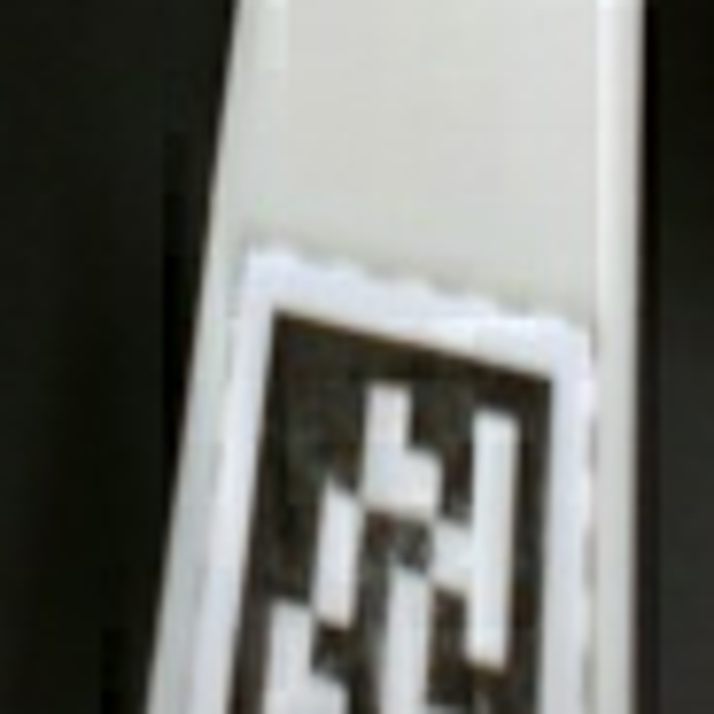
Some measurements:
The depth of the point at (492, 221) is 88 millimetres.
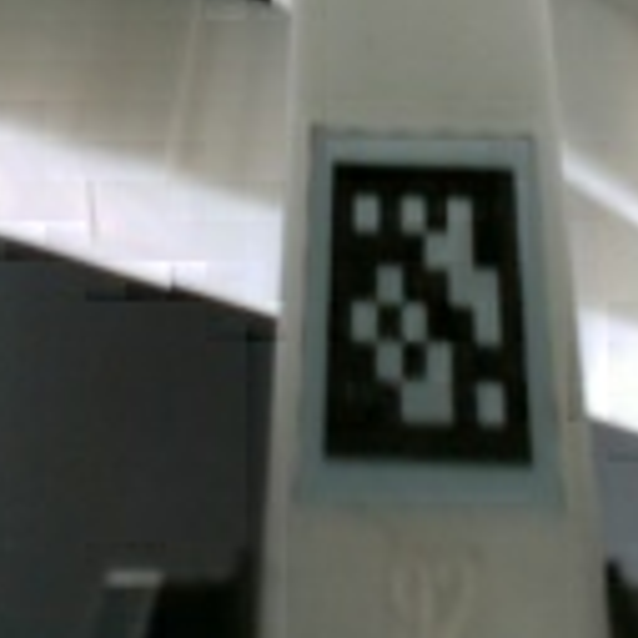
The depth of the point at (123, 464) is 280 millimetres.
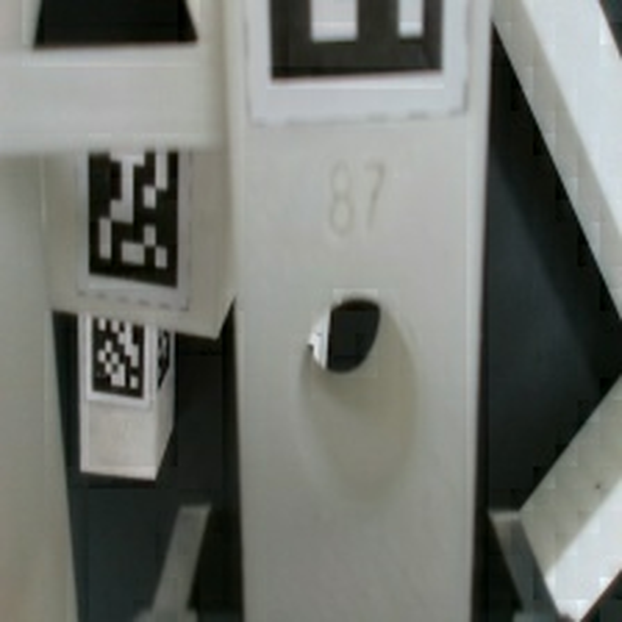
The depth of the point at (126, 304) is 100 millimetres.
